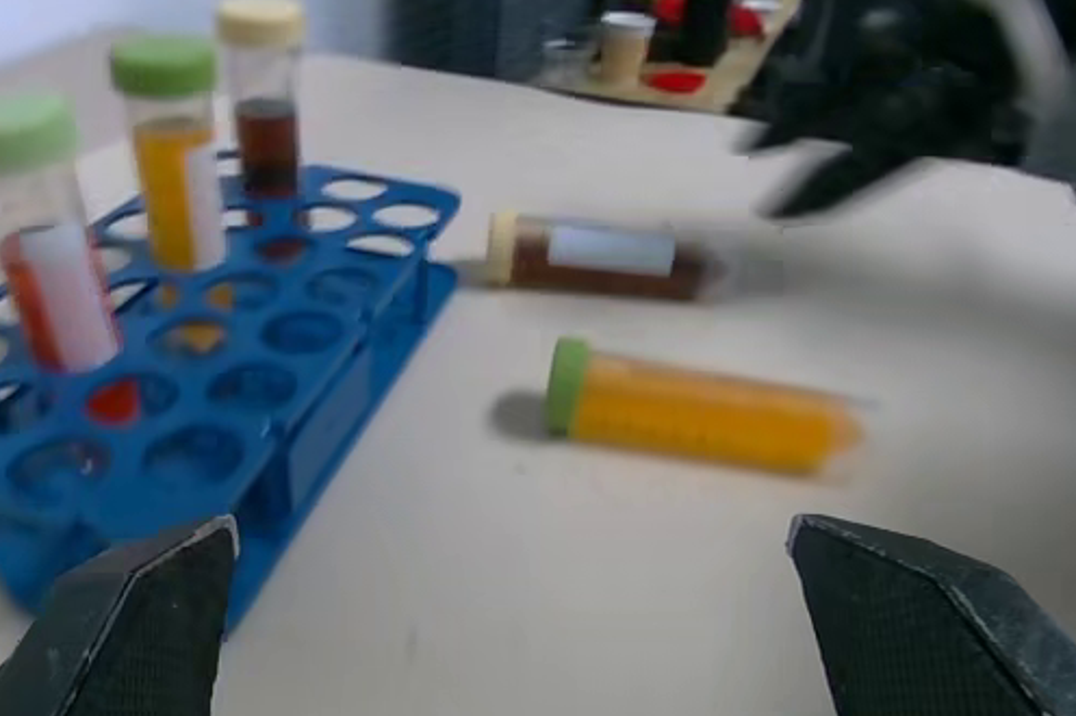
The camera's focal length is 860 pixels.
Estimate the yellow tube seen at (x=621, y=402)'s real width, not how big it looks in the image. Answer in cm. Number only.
3.0
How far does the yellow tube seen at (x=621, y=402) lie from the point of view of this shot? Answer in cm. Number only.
30.4
